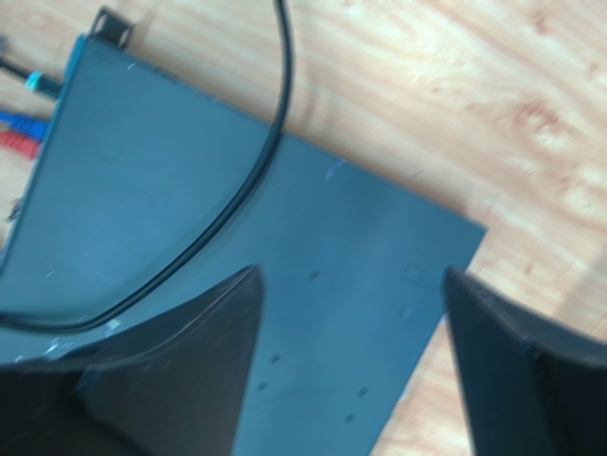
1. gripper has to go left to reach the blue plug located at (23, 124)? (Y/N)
Y.
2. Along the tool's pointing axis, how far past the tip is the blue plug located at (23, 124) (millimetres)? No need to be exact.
141 mm.
